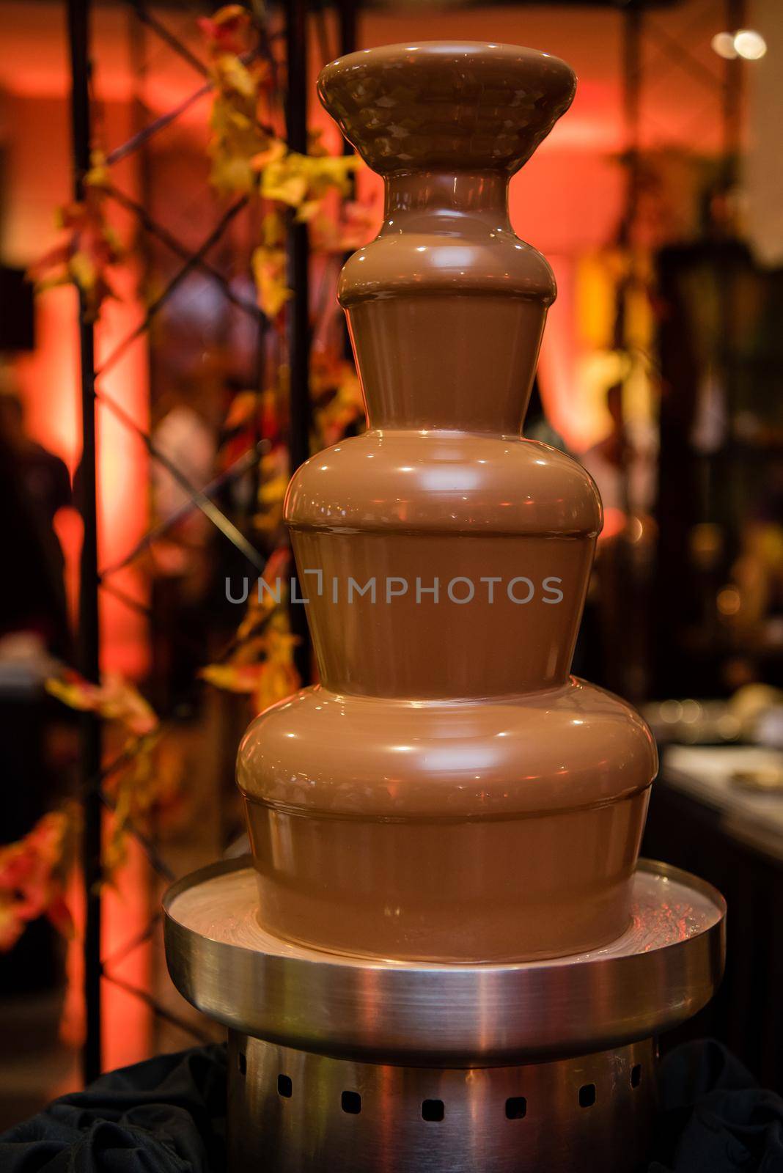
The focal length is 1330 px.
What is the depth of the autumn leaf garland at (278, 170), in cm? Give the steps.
Opposite edges: (227, 6), (274, 321)
Real size ≈ 34.1 cm
Size in pixels = sqrt((274 - 227)^2 + (321 - 6)^2) = 318 px
Depth = focal length * real size / size in pixels = 1330 * 34.1 / 318 = 142.6 cm
